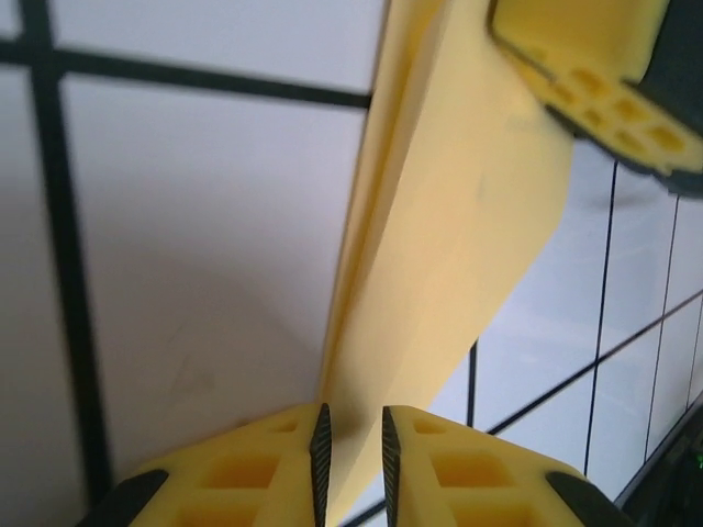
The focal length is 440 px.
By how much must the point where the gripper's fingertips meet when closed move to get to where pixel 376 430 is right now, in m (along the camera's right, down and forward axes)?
(0.005, 0.007, 0.014)

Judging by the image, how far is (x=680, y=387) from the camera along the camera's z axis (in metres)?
0.318

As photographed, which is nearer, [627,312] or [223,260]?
[223,260]

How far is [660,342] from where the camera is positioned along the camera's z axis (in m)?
0.266

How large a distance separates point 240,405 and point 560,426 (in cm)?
15.5

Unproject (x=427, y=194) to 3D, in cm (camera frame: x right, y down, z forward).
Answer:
(1.9, -1.8, 10.8)

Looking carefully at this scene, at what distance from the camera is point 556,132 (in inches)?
5.72

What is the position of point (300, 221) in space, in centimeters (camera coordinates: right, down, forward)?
(-1.0, -0.9, 8.6)

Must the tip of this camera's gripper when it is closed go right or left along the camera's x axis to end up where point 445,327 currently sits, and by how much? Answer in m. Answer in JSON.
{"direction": "right", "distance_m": 0.025}

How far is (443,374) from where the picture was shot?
0.123 meters

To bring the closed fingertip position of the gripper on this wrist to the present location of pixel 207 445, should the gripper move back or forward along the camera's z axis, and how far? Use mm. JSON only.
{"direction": "back", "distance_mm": 21}

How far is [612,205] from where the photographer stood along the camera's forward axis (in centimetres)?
18.7

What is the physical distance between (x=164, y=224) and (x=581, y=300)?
6.62 inches

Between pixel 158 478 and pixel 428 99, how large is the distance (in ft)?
0.306

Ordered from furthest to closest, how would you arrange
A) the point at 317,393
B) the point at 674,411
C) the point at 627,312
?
the point at 674,411
the point at 627,312
the point at 317,393

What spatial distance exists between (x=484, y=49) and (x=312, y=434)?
0.102 metres

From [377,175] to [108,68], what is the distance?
5.5 centimetres

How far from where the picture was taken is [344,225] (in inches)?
3.67

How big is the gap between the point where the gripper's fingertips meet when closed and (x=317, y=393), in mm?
10

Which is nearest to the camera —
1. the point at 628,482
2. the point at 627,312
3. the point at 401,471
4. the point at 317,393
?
the point at 401,471

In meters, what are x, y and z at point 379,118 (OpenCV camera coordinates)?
(0.007, -0.032, 0.095)

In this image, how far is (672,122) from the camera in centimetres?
9.5

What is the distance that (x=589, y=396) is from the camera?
19.9cm

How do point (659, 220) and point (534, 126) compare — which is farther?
point (659, 220)

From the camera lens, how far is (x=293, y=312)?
0.288 feet
